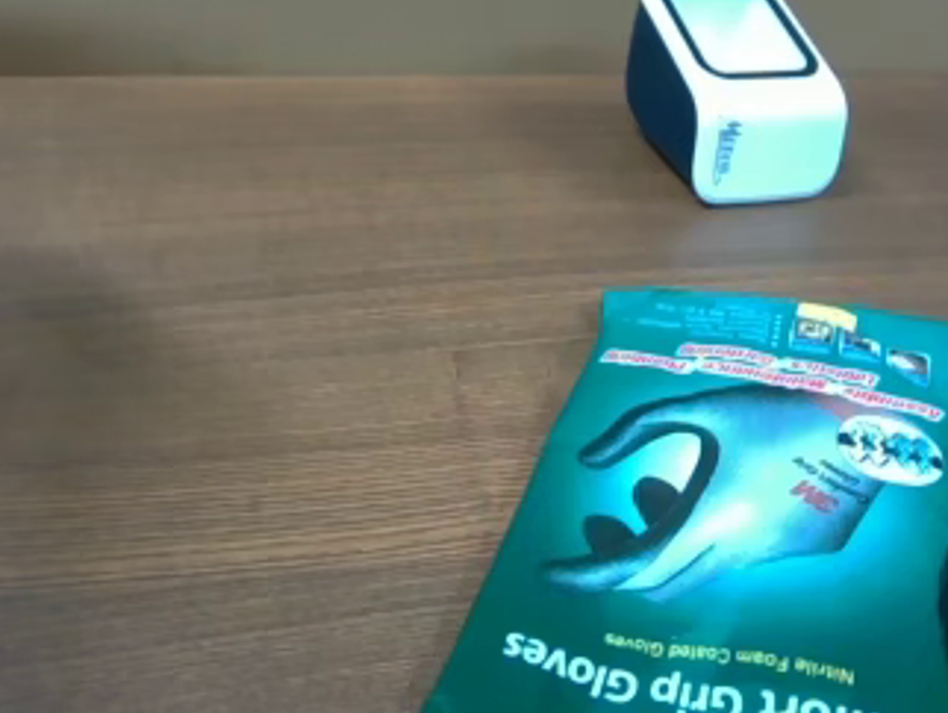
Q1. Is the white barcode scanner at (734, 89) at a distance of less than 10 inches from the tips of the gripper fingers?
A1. No

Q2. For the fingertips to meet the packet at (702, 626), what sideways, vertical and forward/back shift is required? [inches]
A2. Right 3 inches; down 5 inches; forward 4 inches

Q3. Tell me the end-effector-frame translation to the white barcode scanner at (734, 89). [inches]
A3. Right 5 inches; down 3 inches; forward 15 inches

